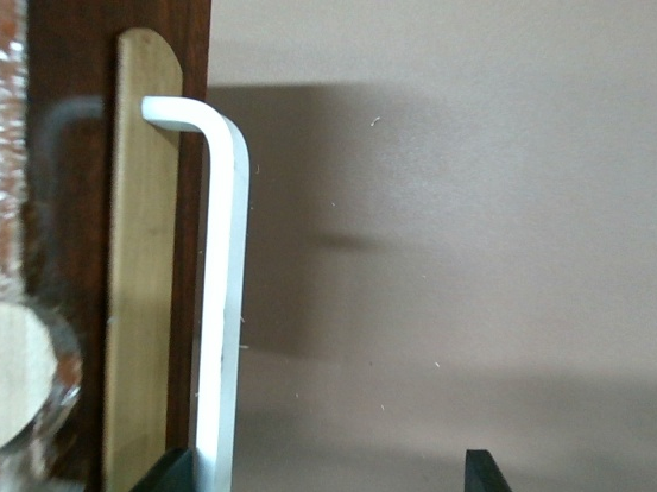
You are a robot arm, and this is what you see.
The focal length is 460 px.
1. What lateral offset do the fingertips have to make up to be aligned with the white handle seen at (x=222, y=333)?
From here, 32 millimetres left.
